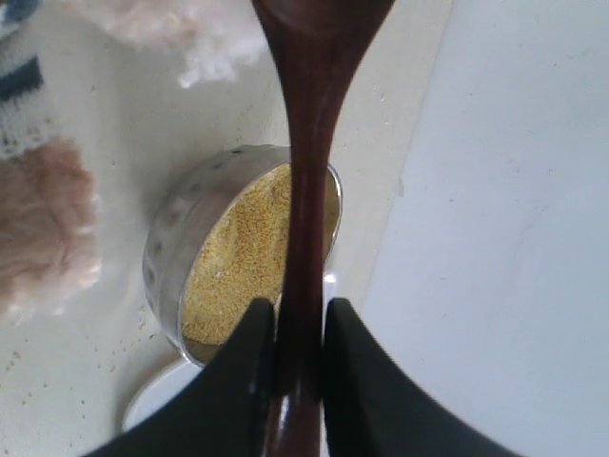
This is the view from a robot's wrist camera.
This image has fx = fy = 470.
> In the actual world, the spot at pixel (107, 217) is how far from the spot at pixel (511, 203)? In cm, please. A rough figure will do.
40
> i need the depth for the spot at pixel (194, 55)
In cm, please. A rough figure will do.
25
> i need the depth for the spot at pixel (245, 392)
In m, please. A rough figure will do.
0.08
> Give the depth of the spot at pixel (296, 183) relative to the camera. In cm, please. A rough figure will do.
11
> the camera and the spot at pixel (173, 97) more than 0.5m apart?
no
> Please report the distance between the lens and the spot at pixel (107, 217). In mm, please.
252
